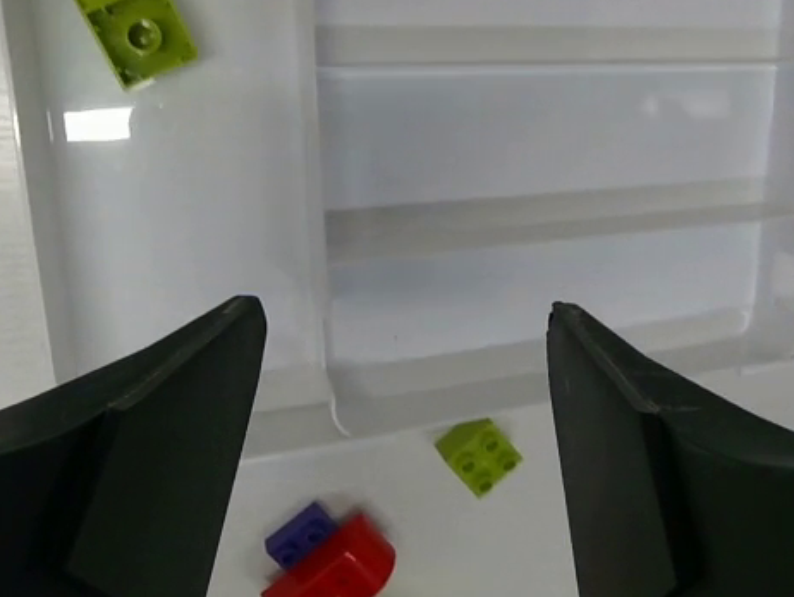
Q1. If a horizontal line swept down the image from its top edge, which would it touch first, the small green brick located at x=476, y=448 or the red lego located at x=318, y=594?
A1. the small green brick

Q2. If a tool must reach the red lego located at x=318, y=594 from the side facing the small green brick located at x=476, y=448, is that right or left, from the camera's view?
A2. right

Q3. As a shutter curtain closes across the frame starting from the left, which is hidden last, the small green brick located at x=476, y=448 or the red lego located at x=318, y=594?
A3. the small green brick

